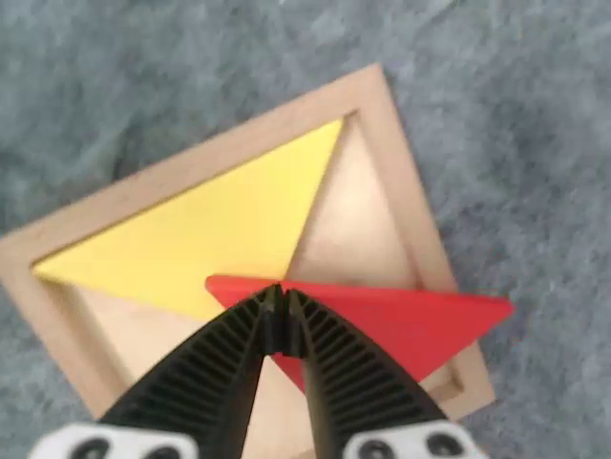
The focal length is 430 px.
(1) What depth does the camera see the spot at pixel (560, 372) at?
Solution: 16.9 cm.
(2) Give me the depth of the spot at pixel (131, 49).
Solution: 12.5 cm.
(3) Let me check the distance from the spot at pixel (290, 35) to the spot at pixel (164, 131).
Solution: 4.7 cm.
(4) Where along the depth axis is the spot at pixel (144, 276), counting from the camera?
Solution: 13.3 cm.
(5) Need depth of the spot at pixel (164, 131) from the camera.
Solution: 13.2 cm.
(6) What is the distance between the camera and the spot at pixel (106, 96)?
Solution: 12.8 cm.
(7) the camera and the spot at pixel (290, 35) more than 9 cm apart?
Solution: Yes.
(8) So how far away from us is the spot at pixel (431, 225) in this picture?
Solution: 14.2 cm.
